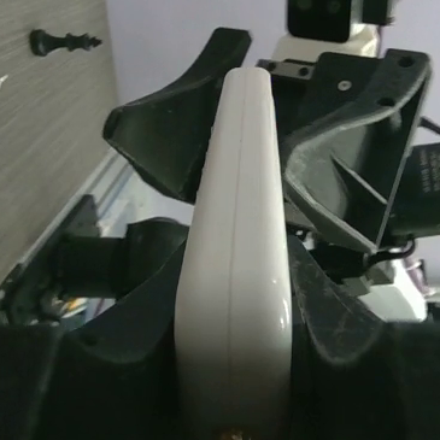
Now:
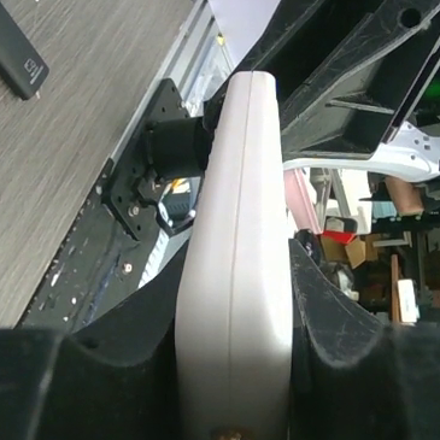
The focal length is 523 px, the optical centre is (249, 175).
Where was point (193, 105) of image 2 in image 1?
[106, 225]
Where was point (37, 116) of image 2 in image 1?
out of view
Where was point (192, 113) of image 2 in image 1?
[104, 234]
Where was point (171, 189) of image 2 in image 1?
[67, 310]
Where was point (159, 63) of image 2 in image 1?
[84, 179]
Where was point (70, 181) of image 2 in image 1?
out of view
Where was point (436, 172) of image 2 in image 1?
hidden
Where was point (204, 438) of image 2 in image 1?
on the gripper
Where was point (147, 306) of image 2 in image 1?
on the gripper
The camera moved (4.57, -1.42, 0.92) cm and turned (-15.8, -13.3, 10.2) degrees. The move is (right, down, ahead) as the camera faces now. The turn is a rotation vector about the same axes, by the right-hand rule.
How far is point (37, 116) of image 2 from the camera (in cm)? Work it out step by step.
Match in image 1: out of view, so can't triangulate
Estimated depth ≈ 41.0 cm
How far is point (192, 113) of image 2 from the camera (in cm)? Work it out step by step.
Match in image 1: (104, 234)
Lens distortion: small
Without the rotation = (104, 234) rotated by (15.8, 13.3, -10.2) degrees = (228, 103)
Disparity in x = 228 - 192 = 36 px
Pixels from centre = 228 - 249 = -21 px
Depth = (focal length · move right - pixels from centre · move ahead) / disparity = (523 · 4.57 - (-21) · 0.92) / 36 = (2390.11 - (-19.32)) / 36 = 2409.43 / 36 = 66.9 cm
